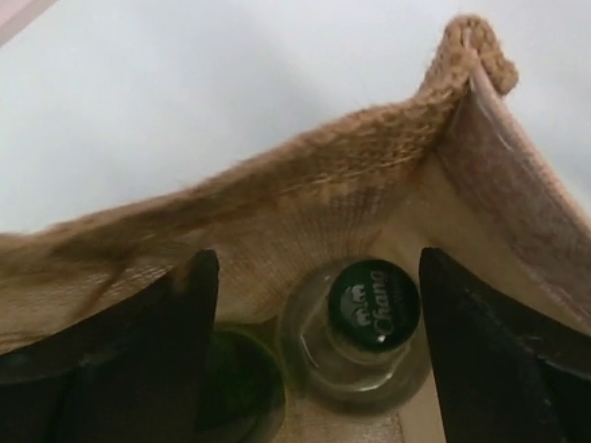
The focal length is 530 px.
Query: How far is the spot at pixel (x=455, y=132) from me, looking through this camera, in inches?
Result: Approx. 3.4 inches.
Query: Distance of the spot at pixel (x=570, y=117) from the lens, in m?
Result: Approx. 0.317 meters.
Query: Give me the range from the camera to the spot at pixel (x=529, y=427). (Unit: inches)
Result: Approx. 2.8 inches.
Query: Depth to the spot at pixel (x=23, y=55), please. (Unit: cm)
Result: Approx. 38.4 centimeters.
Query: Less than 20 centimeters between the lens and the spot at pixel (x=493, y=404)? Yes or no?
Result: Yes.
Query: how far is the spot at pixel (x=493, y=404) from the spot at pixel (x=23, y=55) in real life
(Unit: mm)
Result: Approx. 405 millimeters.
